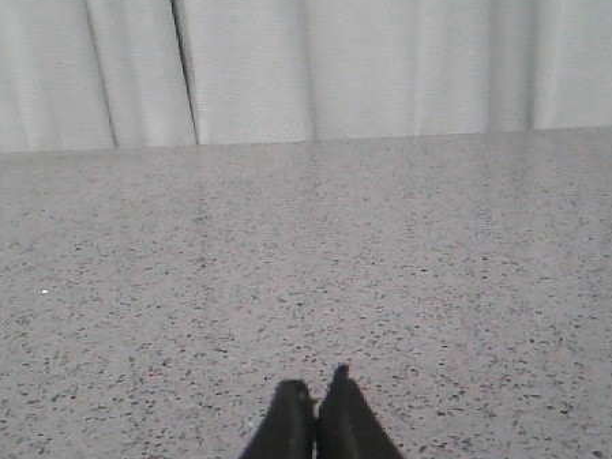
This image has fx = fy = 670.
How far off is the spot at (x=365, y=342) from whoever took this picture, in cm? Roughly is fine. 29 cm.
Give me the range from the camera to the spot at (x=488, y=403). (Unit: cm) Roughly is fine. 25 cm.
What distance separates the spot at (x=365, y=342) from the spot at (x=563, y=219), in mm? 185 mm.
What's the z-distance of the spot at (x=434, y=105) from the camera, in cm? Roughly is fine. 58 cm.
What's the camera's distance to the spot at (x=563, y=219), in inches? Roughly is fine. 16 in.
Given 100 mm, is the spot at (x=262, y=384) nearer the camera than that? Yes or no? No.
